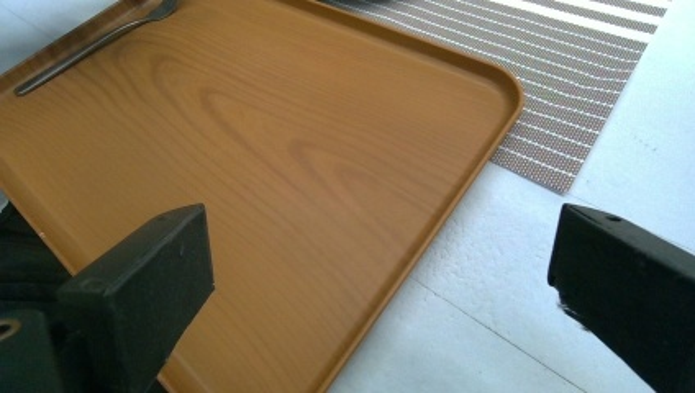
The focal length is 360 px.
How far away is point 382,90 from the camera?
254 millimetres

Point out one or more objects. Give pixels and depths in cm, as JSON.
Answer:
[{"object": "fork", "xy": [90, 48], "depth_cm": 32.6}]

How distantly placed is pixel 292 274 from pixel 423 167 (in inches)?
3.92

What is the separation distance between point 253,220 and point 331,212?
47mm

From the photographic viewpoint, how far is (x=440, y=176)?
213 mm

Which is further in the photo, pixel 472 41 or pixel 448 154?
pixel 472 41

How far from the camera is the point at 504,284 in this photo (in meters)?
0.181

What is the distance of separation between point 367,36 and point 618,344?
26.5 centimetres

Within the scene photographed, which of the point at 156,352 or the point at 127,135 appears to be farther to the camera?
the point at 127,135

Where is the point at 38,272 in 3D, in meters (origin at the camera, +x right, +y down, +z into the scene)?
(-0.187, 0.046, 0.214)

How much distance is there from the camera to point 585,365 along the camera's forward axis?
159 mm

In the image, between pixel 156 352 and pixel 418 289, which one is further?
pixel 418 289

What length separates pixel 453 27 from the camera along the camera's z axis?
28.4 centimetres

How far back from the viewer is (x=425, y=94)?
24.7cm

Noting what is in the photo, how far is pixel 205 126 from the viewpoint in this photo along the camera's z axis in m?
0.257

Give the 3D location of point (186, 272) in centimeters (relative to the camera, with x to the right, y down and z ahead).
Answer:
(-3.6, 1.7, 7.9)

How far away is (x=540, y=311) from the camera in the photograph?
172 mm

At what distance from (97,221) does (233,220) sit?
0.092 meters
